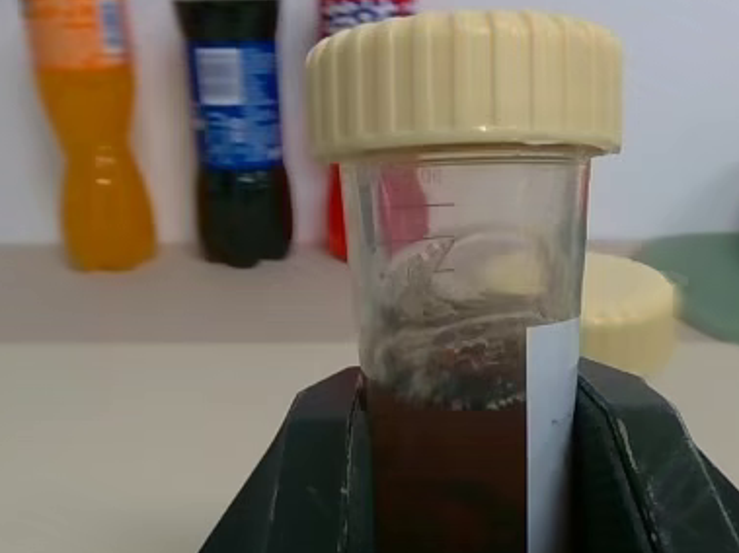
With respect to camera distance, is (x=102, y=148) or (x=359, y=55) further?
(x=102, y=148)

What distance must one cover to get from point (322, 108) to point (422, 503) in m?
0.041

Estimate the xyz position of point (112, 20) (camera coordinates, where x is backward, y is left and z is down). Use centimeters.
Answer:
(-48.9, 15.8, -15.8)

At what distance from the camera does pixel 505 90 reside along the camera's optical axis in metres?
0.071

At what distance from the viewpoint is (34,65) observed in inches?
19.36

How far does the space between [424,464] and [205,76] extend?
45.2 cm

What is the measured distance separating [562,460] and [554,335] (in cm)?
1.3

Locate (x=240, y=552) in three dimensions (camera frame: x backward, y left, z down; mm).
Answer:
(-64, 11, 23)

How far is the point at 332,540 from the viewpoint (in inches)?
2.49

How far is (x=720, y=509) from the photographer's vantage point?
0.064 m

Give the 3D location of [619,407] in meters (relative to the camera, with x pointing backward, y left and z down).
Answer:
(-0.077, -0.025, 0.013)

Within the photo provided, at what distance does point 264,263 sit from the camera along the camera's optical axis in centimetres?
54.0

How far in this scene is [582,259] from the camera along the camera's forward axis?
0.270ft

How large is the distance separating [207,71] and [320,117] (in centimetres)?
43.6

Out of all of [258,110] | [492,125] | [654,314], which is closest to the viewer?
[492,125]

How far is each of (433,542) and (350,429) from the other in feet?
0.047

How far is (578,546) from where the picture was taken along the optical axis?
3.11 inches

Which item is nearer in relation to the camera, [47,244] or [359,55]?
[359,55]

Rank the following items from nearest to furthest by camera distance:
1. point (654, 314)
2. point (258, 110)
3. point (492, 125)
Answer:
point (492, 125), point (654, 314), point (258, 110)

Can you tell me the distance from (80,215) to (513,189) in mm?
492

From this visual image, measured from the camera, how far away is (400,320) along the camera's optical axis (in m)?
0.079

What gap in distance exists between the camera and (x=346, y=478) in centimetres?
7.0
